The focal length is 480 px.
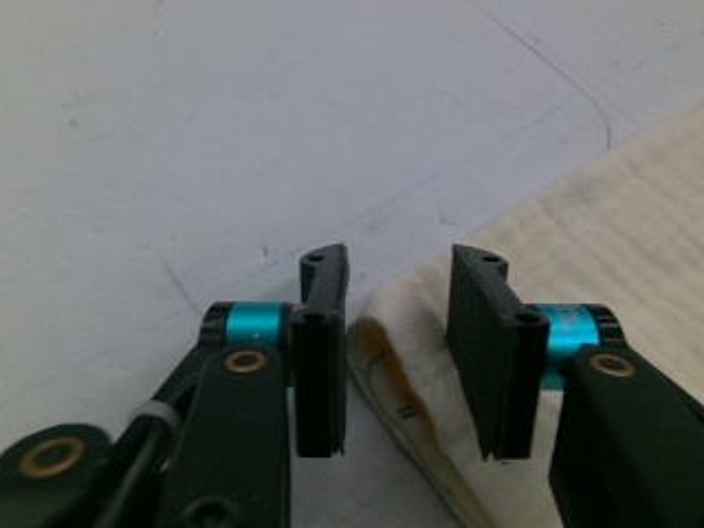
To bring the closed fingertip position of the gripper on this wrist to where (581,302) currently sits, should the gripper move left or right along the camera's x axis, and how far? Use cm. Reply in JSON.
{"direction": "right", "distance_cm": 4.9}

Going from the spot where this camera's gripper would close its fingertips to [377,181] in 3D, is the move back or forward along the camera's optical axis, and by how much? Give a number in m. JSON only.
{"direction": "forward", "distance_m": 0.024}

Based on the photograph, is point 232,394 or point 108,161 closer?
point 232,394

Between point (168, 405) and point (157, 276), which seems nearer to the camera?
point (168, 405)

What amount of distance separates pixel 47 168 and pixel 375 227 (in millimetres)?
92

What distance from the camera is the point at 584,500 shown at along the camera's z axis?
0.064m

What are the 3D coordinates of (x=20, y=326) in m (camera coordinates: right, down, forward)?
(-0.075, 0.014, 0.108)

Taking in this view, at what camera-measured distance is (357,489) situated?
0.316 feet

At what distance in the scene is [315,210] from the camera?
131 millimetres

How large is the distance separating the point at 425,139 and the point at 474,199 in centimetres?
2.5

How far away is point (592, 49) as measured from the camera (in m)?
0.178

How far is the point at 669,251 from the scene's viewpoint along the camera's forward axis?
13.3 cm

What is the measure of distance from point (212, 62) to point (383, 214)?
0.264ft

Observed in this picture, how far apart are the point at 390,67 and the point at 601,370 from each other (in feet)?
0.421

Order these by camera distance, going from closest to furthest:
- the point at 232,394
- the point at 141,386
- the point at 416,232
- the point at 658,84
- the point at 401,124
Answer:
the point at 232,394 → the point at 141,386 → the point at 416,232 → the point at 401,124 → the point at 658,84

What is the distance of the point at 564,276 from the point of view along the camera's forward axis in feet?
0.413

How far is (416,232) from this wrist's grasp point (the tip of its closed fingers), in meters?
0.024

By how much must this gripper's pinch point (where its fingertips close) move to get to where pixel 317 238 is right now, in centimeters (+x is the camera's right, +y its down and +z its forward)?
(-1.9, -1.4, 1.2)

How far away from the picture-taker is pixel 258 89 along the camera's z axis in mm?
152

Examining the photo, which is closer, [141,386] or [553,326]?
[553,326]

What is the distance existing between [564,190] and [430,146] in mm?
42

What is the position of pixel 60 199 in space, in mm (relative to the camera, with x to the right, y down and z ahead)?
(-77, -17, 126)

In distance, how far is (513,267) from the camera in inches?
4.97

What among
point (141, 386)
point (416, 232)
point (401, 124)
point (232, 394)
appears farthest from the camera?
point (401, 124)

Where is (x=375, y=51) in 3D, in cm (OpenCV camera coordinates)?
(0.8, -7.4, 16.7)

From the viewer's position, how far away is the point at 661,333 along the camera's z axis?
4.72 inches

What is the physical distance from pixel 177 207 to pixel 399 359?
0.073 meters
